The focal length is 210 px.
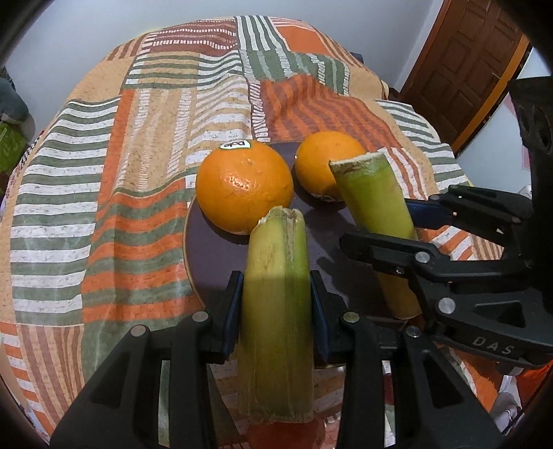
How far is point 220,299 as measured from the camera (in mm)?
89

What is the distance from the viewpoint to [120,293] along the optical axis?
117 mm

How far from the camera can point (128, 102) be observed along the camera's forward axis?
7.98 inches

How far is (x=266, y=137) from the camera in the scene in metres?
0.209

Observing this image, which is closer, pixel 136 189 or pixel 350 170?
pixel 350 170

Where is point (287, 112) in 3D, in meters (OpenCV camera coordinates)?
(0.012, -0.135, 0.235)

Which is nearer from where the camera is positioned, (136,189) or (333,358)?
(333,358)

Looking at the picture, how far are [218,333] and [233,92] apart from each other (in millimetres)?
252

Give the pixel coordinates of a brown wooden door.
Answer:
(463, 69)

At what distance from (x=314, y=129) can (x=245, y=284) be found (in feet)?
0.624

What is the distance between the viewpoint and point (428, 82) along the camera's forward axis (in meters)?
1.218

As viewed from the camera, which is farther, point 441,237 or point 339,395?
point 441,237

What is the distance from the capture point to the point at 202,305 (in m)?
0.116

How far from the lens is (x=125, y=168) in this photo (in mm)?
163

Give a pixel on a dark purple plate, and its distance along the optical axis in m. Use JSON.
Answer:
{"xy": [221, 256], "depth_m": 0.139}

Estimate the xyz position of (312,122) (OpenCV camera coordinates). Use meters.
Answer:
(0.041, -0.117, 0.226)

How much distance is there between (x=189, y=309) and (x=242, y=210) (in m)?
0.078

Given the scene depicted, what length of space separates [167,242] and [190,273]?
0.135ft

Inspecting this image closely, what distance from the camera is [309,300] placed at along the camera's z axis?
94 mm

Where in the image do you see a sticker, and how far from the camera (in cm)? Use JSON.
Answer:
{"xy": [236, 145], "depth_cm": 12.8}
